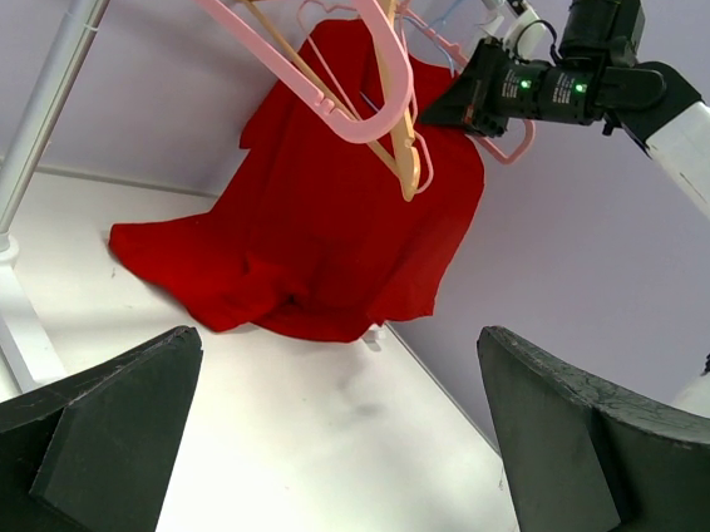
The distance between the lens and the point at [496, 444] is 0.807 m.
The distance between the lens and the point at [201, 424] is 0.473 m.
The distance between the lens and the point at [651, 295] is 0.704 m.
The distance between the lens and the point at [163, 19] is 0.646 m.
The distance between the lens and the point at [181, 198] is 0.795 m.
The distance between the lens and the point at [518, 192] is 0.816 m.
